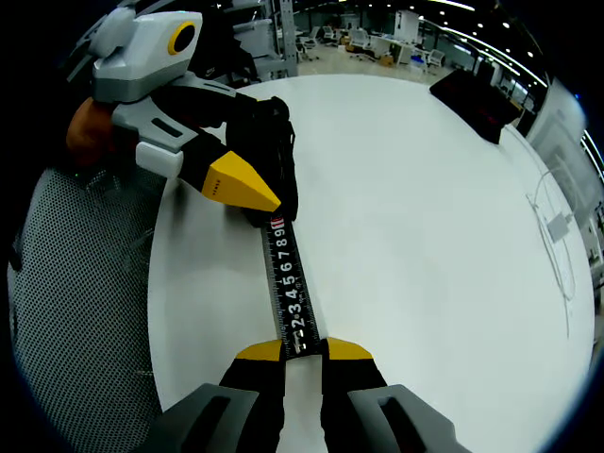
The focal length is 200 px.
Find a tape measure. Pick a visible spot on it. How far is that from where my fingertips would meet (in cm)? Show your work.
Where the fingertips would meet: pixel (309, 331), depth ≈ 12.5 cm
Tape measure: pixel (293, 307), depth ≈ 11.5 cm
Ahead = object depth - fingertip depth = 11.5 - 12.5 = -1.0 cm
Right of the fingertips ≈ -1.0 cm
Down from the fingertips ≈ -2.2 cm
Distance = √(ahead² + right² + down²) = √((-1.0)² + (-1.0)² + (-2.2)²) = 2.6 cm
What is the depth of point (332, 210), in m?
0.168
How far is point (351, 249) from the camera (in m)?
0.150
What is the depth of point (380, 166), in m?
0.192
